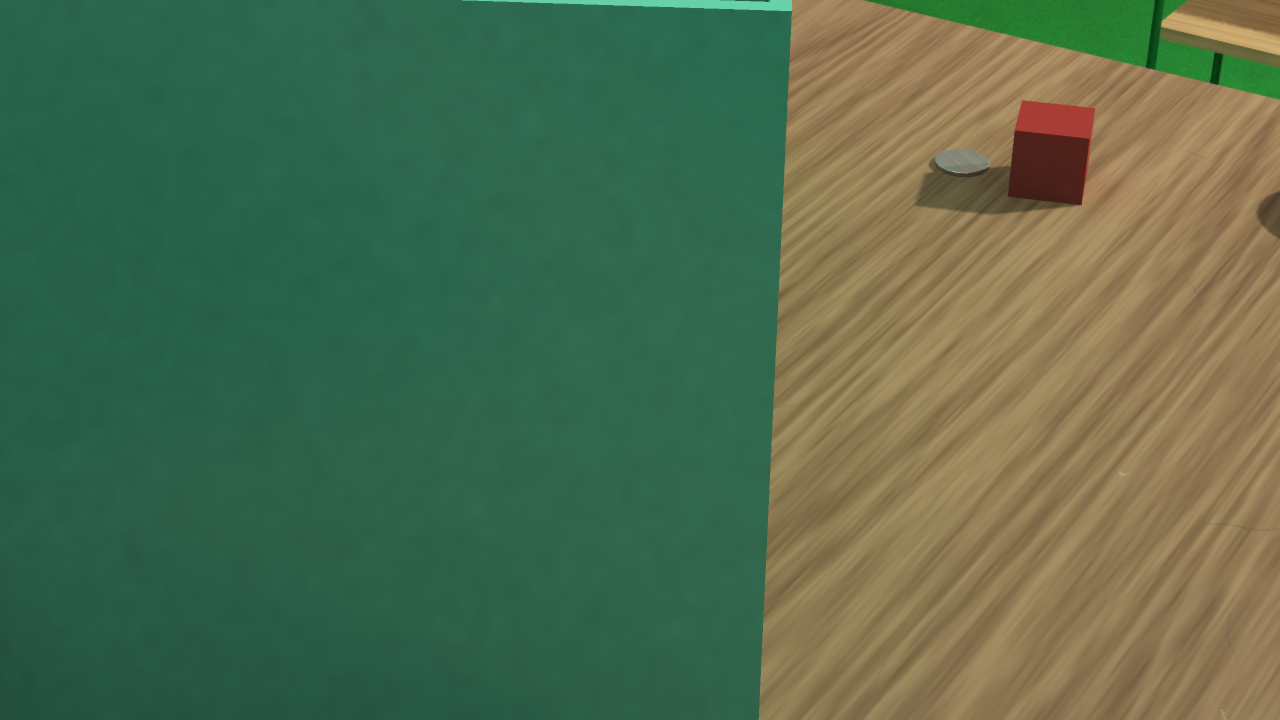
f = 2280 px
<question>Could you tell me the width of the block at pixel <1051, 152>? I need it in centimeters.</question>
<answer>2.9 centimeters.</answer>
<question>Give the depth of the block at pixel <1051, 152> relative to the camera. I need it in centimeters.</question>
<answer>88.2 centimeters.</answer>
